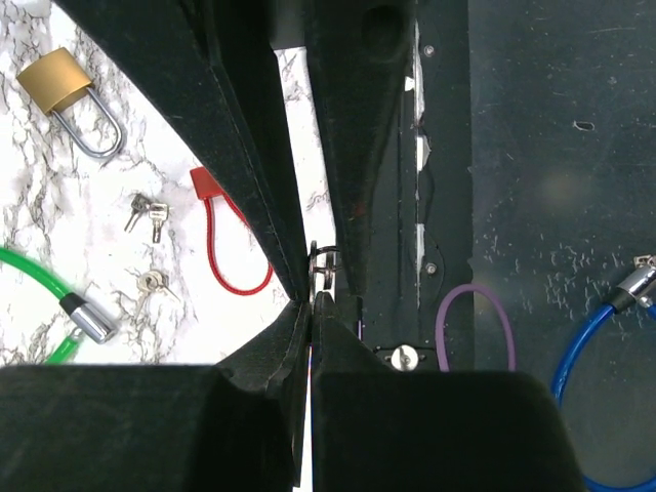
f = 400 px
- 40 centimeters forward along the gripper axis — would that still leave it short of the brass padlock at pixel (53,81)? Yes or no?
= no
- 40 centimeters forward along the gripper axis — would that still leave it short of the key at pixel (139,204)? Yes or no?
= no
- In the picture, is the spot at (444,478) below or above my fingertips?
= below
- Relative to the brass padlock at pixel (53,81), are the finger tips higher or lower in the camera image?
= lower
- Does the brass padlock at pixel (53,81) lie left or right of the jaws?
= left
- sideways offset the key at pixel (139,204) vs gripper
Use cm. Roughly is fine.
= 19 to the left
